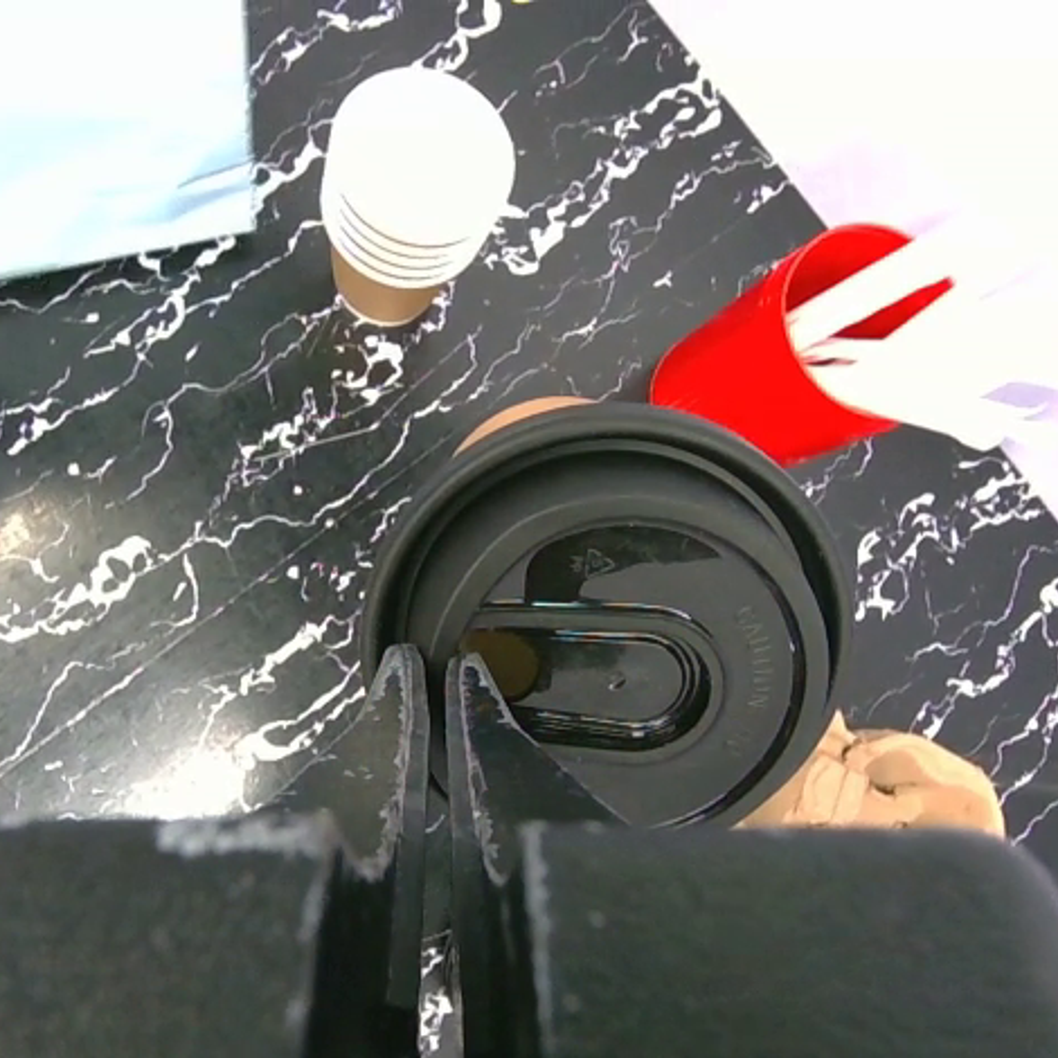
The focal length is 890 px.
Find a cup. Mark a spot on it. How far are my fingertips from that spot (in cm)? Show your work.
Where the fingertips would meet: at (437, 665), depth: about 14.9 cm
Cup: at (422, 147), depth: about 41.4 cm
Forward = object depth - fingertip depth = 41.4 - 14.9 = 26.5 cm
Right of the fingertips: about -1.0 cm
Down from the fingertips: about -20.9 cm
Straight-line distance = sqrt(forward^2 + right^2 + down^2) = sqrt(26.5^2 + (-1.0)^2 + (-20.9)^2) = 33.8 cm
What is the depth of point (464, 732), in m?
0.105
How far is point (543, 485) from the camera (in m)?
0.147
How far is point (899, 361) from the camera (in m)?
0.460
